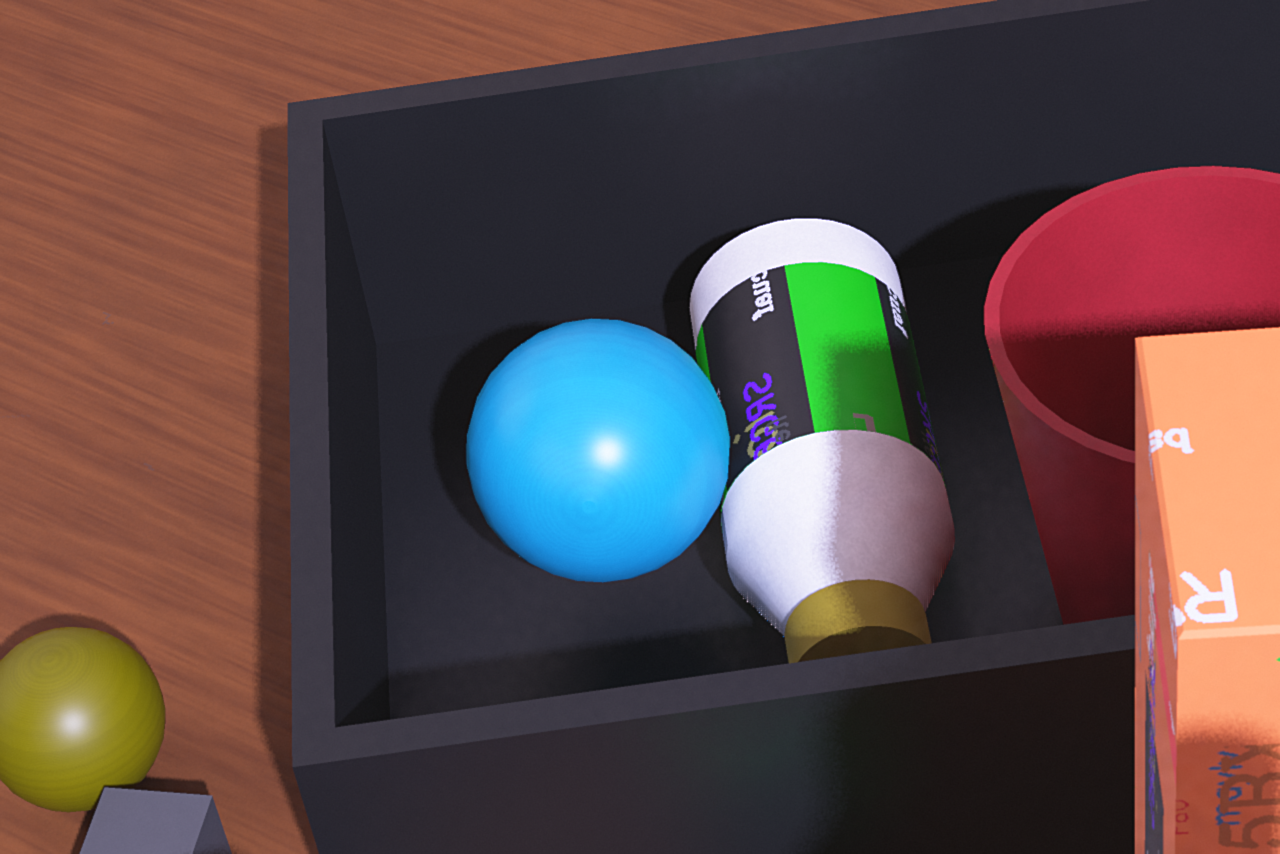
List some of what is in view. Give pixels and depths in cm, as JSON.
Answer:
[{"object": "ball", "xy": [598, 450], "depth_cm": 63.3}]

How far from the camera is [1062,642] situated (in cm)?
57.4

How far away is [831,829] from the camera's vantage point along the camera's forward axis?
0.601 metres

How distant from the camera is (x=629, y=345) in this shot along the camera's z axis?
0.645 m

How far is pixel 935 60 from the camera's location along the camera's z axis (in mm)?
714

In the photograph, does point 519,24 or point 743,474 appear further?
point 519,24

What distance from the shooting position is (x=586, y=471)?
633 mm

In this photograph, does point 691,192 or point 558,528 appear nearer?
point 558,528

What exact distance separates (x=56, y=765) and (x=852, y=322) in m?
0.197

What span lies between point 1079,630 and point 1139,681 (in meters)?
0.093

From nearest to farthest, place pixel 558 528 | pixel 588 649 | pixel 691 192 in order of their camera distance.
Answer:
1. pixel 558 528
2. pixel 588 649
3. pixel 691 192

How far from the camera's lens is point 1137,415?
17.58 inches

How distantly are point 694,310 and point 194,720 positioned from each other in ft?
0.483

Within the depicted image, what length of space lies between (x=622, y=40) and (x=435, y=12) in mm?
57

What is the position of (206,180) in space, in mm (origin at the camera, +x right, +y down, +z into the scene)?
(-116, -66, 819)

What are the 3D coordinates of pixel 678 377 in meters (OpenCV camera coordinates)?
(0.008, -0.010, 0.645)

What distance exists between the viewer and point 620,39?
2.761 ft

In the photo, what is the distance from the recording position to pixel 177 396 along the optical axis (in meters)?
0.760
